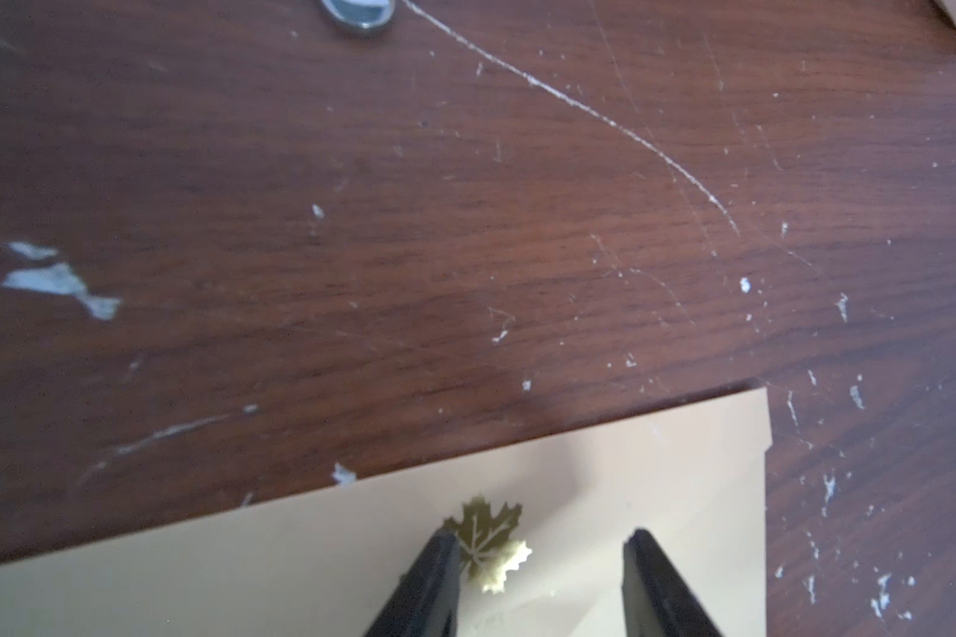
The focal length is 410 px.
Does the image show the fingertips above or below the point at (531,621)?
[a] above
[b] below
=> a
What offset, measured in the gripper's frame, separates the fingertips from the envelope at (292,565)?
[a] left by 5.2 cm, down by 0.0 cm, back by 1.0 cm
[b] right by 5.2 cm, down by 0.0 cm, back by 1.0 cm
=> a
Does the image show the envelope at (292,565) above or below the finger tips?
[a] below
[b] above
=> a
